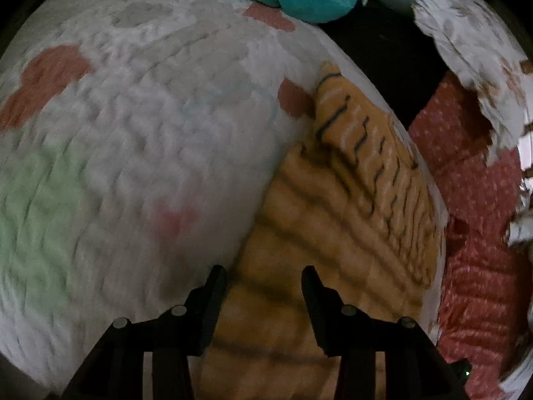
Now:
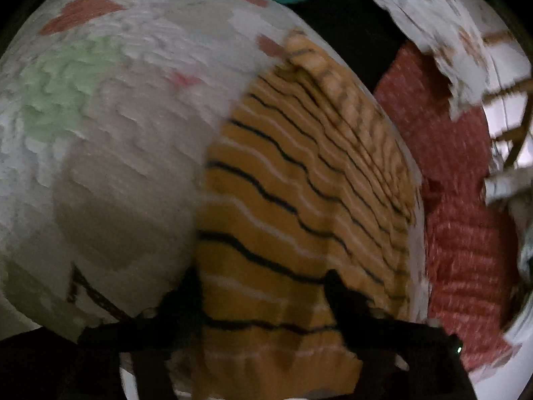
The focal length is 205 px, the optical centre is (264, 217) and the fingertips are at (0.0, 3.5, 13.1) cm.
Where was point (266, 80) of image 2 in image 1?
[287, 178]
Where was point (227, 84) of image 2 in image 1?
[233, 206]
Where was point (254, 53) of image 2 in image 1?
[273, 121]
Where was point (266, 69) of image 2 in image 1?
[289, 153]
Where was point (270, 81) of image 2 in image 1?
[293, 177]
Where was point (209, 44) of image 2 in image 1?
[210, 122]
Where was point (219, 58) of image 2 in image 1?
[225, 151]
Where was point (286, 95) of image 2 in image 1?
[311, 199]
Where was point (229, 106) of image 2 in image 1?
[236, 253]
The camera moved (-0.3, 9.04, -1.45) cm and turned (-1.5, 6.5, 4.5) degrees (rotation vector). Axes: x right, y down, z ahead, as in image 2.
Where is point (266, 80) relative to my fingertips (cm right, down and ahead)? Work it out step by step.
Same point in image 1: (287, 178)
Lens distortion: too large to triangulate
Estimated depth ~ 15.5 cm
Right of the camera ~ 0.2 cm
Down from the camera ~ -12.2 cm
Offset = (right, down, depth) - fingertips = (0.2, -12.2, 15.5) - (0.0, 3.5, 13.1) = (0.2, -15.7, 2.4) cm
Between the fingers? no
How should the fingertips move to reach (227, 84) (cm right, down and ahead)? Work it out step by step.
Same point in image 1: (233, 206)
Lens distortion: too large to triangulate
Estimated depth ~ 12.4 cm
Right of the camera ~ -2.7 cm
Down from the camera ~ -9.6 cm
Offset = (right, down, depth) - fingertips = (-2.7, -9.6, 12.4) - (0.0, 3.5, 13.1) = (-2.7, -13.1, -0.7) cm
Between the fingers? no
